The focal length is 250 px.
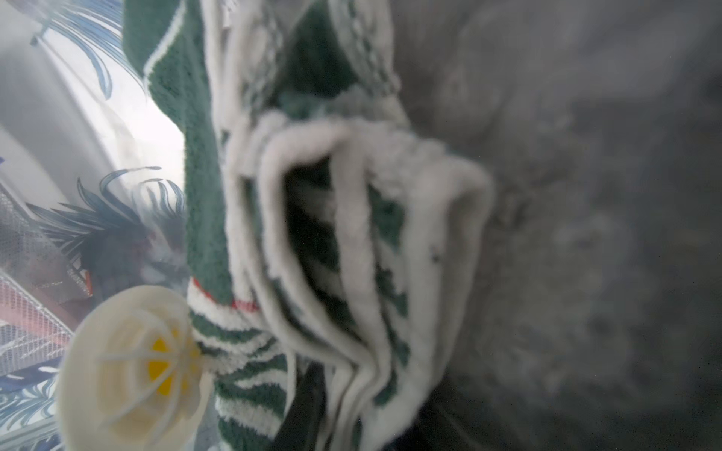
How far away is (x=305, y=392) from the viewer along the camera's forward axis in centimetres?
7.3

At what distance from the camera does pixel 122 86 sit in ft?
1.27

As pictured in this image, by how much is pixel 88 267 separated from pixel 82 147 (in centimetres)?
19.2

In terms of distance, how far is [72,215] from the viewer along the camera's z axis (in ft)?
1.43

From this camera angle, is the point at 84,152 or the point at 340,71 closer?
the point at 340,71

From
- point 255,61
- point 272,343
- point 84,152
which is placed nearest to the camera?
point 255,61

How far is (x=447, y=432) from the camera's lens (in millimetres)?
63

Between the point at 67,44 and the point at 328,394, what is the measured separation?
0.54 meters

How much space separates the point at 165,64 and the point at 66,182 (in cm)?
51.9

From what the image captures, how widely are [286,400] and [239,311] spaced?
0.04m

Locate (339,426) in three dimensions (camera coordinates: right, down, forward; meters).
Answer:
(-0.004, 0.055, 0.073)

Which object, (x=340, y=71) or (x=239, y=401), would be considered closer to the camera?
(x=340, y=71)

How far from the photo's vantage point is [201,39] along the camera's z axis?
64 millimetres

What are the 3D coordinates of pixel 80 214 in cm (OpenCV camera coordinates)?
(-47.2, -1.2, 44.0)

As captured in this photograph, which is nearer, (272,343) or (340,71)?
(340,71)

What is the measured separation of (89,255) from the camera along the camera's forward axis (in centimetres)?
44.8

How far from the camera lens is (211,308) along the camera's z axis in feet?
0.28

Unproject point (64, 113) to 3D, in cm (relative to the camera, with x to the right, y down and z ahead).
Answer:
(-42.7, -15.0, 37.5)

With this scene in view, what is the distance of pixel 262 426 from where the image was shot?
0.325ft

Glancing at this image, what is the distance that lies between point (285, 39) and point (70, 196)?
0.58m

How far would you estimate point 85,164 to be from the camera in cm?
41.4

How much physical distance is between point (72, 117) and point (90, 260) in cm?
22.5

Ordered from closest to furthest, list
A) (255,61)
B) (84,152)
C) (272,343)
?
1. (255,61)
2. (272,343)
3. (84,152)
